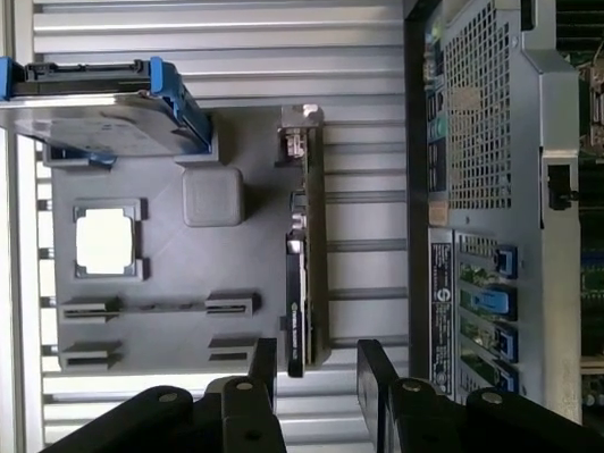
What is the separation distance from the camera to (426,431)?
0.093m

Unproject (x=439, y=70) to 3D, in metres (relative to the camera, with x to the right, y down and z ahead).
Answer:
(0.096, -0.109, 0.312)

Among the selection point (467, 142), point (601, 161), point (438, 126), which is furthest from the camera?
point (601, 161)

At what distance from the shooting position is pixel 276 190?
35.5 cm

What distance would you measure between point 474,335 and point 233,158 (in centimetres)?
22.0

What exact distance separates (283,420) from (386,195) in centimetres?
20.2

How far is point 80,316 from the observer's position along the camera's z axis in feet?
1.083

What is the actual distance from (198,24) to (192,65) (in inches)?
1.32

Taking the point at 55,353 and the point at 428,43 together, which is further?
the point at 55,353

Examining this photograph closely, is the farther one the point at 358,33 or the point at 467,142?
the point at 358,33

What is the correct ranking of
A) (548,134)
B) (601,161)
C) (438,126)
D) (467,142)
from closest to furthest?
1. (548,134)
2. (467,142)
3. (438,126)
4. (601,161)

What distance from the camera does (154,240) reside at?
1.152 feet

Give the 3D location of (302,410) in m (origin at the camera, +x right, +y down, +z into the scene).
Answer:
(0.000, 0.150, 0.369)

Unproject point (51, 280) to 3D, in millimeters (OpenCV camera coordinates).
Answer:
(-202, 44, 354)

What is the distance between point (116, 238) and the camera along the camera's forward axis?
0.336 metres

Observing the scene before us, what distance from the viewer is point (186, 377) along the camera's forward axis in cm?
36.2

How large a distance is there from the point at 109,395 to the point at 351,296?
0.213 m

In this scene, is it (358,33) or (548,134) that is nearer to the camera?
(548,134)

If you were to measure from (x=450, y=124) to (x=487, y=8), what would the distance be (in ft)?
0.256

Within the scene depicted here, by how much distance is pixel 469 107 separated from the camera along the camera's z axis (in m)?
0.269

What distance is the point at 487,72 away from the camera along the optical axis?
9.54 inches

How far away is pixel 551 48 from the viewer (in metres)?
0.208

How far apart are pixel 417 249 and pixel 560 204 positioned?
157 millimetres
